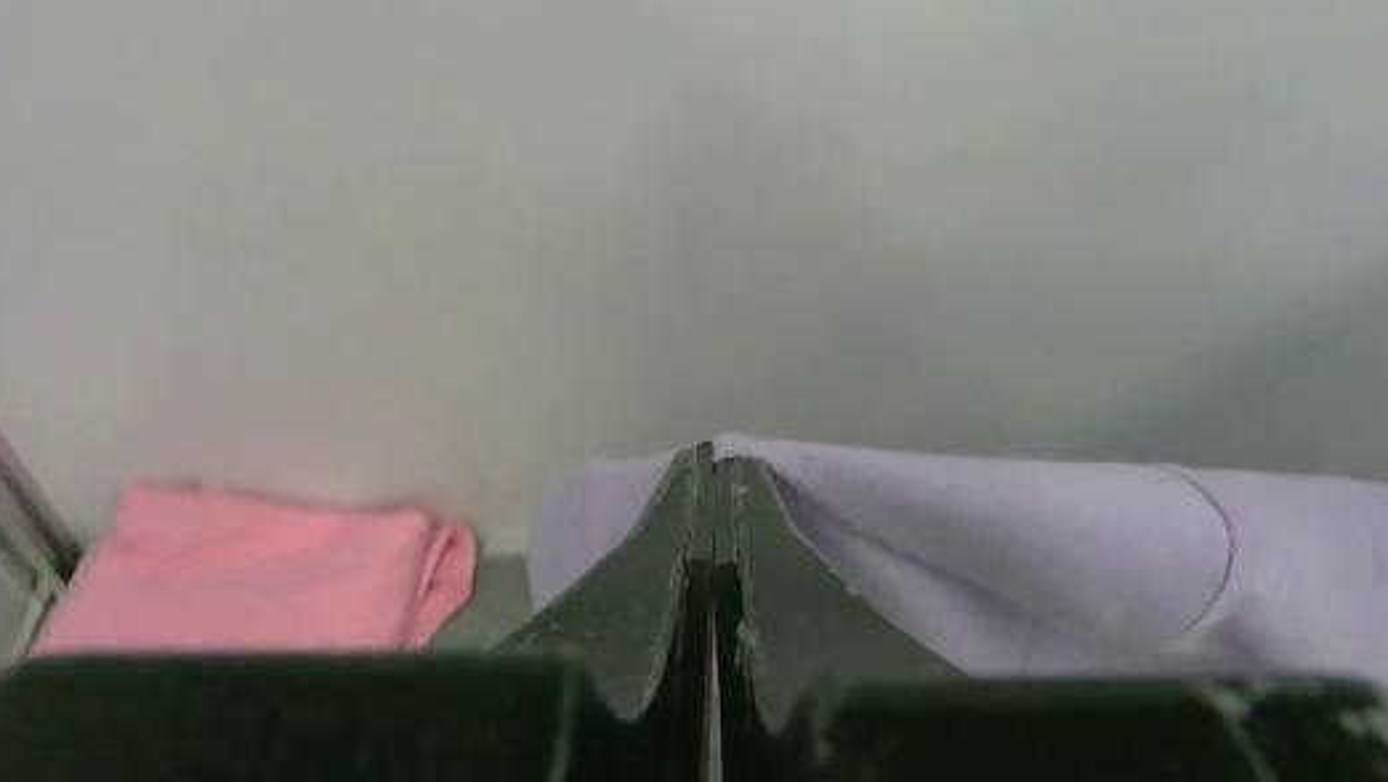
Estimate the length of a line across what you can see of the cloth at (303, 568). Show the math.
Actual span: about 23.4 cm
Endpoints: (77, 570), (471, 567)
Span in pixels = sqrt((471 - 77)^2 + (570 - 567)^2) = 394 px
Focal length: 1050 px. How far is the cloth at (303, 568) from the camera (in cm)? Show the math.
Depth = focal length * actual span / span in pixels = 1050 * 23.4 / 394 = 62.4 cm
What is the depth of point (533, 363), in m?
0.582
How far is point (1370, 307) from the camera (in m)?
0.582
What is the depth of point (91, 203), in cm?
48.3
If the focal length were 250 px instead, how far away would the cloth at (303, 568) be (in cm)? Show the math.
Depth = focal length * actual span / span in pixels = 250 * 23.4 / 394 = 14.8 cm
